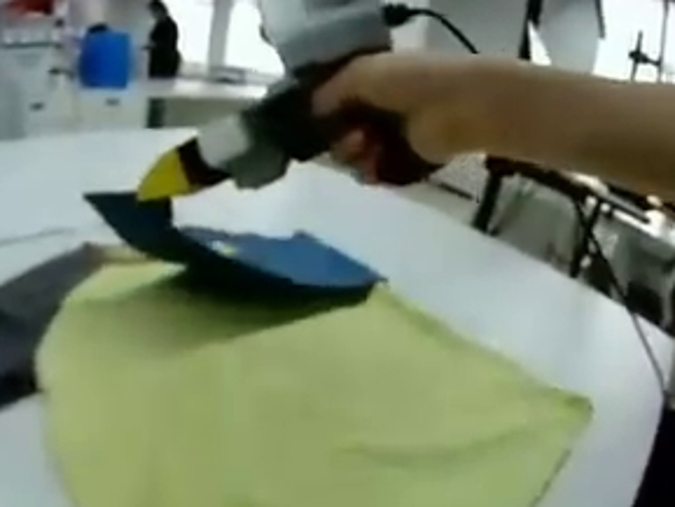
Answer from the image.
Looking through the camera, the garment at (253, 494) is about 9 inches away.
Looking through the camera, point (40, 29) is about 189 inches away.
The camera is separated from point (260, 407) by 11 inches.
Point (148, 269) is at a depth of 17 inches.
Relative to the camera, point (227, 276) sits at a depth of 16 inches.
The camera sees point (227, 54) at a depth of 222 inches.
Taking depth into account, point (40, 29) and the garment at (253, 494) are 251 inches apart.
